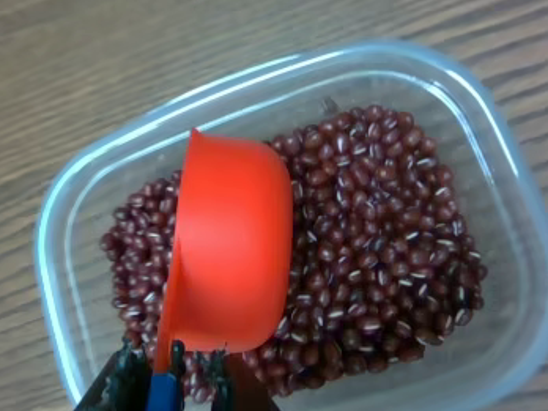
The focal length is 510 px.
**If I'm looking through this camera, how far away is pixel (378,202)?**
0.190 m

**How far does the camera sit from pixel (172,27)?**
0.251 m

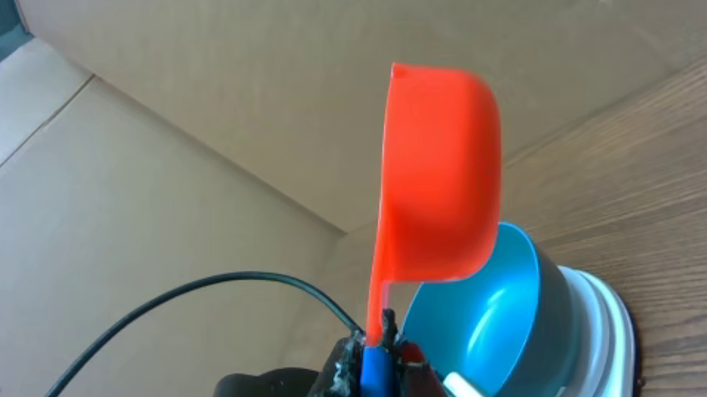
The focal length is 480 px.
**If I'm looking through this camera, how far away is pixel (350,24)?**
0.560 m

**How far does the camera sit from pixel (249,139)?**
0.886 m

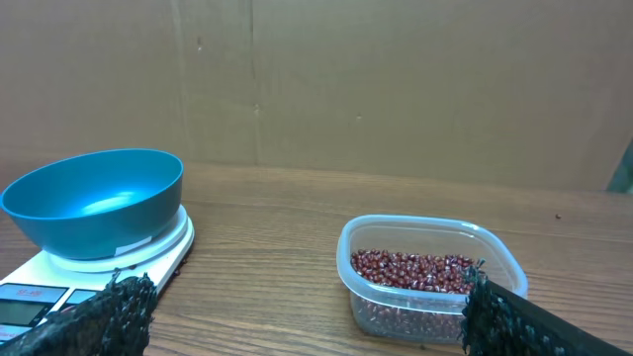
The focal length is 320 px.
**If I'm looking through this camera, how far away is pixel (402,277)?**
0.304 m

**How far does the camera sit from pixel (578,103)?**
0.532 m

